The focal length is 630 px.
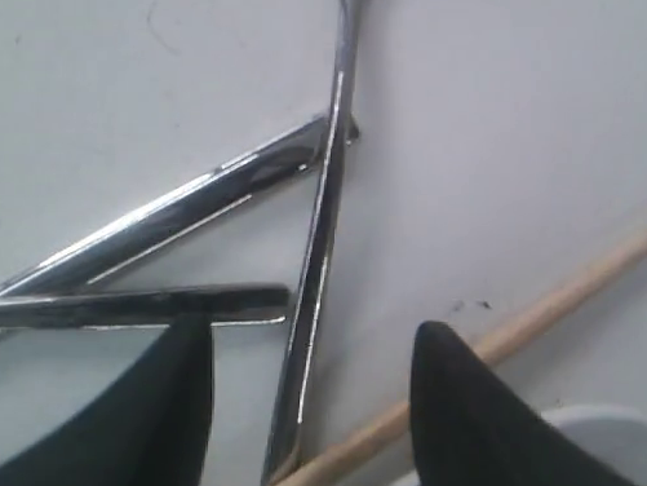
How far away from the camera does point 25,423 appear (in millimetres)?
152

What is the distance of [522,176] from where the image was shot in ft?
0.56

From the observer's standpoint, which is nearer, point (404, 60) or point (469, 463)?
point (469, 463)

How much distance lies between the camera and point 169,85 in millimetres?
152

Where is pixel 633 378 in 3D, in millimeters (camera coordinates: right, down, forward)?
(85, 37, 177)

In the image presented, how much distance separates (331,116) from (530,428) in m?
0.10

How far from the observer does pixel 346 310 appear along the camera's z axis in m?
0.17

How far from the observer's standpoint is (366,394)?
168mm

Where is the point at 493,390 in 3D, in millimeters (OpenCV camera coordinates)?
(25, 22, 94)

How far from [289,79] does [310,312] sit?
0.06 metres

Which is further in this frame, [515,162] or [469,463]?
[515,162]

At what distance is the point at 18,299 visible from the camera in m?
0.15

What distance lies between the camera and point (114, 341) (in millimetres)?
151

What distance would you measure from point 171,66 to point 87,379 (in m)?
0.08

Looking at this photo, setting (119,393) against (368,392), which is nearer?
(119,393)

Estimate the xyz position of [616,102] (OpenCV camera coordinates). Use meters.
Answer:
(0.080, -0.039, 0.176)

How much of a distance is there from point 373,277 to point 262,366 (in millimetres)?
37

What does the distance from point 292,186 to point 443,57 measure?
0.05 m

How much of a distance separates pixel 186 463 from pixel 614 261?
5.11 inches

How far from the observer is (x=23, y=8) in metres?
0.15

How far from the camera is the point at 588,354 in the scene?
0.574 ft
